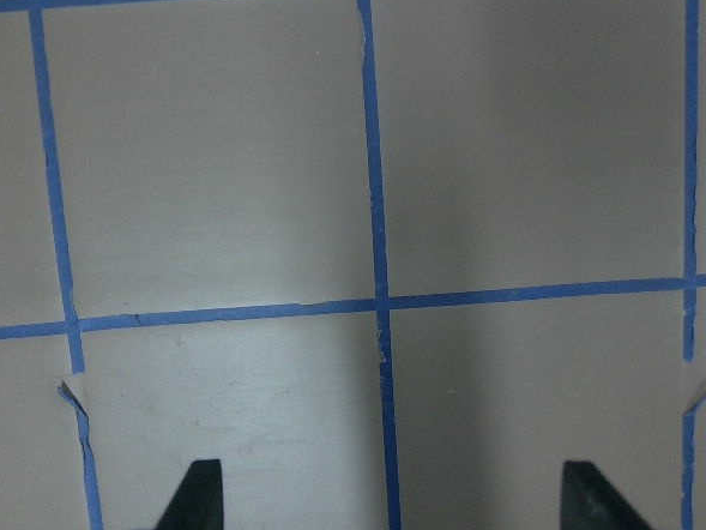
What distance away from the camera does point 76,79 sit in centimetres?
41.1

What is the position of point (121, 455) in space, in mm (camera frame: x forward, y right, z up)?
(439, -185, -152)

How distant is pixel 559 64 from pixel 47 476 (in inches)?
20.17

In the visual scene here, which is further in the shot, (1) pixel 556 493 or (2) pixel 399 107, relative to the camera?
(1) pixel 556 493

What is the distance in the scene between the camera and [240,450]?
442 millimetres

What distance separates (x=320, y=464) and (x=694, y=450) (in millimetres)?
304

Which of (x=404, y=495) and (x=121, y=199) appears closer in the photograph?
(x=121, y=199)

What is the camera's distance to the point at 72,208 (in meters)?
0.420

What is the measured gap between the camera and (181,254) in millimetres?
425

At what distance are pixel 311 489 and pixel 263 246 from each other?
0.201 m

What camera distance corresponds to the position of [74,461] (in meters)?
0.439

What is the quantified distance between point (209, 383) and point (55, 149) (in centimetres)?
21.2

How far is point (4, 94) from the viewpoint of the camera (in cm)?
41.0

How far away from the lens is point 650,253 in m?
0.436

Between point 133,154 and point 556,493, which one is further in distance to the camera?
point 556,493

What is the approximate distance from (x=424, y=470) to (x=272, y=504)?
126 millimetres

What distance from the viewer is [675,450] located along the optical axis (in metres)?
0.452

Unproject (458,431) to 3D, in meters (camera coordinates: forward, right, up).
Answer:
(0.446, 0.085, -0.133)

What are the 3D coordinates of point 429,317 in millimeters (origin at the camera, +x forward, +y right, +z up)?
(436, 60, -41)

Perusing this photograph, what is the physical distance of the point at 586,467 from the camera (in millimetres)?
138
